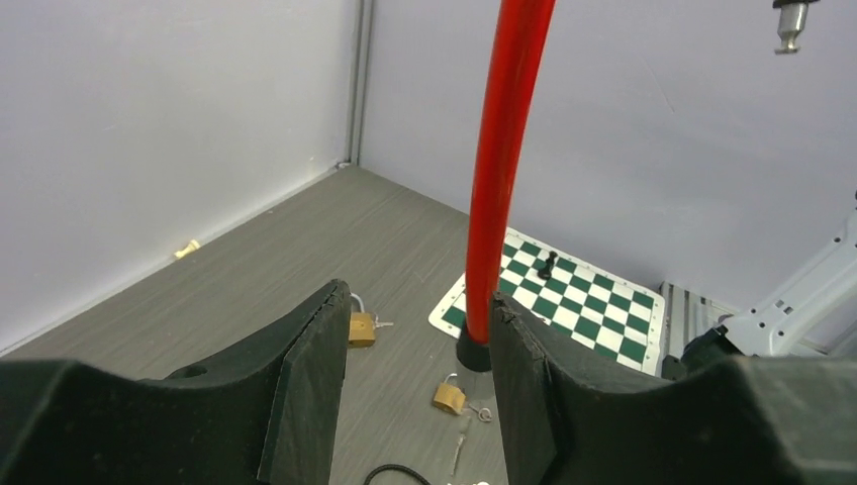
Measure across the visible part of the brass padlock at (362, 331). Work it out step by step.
Physical span: about 5.0 cm
Opposite edges: (362, 312), (362, 347)
Apparent span = 347 - 312 = 35 px
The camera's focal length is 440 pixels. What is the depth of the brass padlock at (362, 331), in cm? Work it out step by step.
Depth = focal length * physical span / apparent span = 440 * 5.0 / 35 = 62.9 cm
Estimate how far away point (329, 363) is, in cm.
11.0
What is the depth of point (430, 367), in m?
0.599
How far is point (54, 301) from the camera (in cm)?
55.4
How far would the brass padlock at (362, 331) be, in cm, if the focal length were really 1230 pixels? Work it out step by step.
Depth = focal length * physical span / apparent span = 1230 * 5.0 / 35 = 175.7 cm
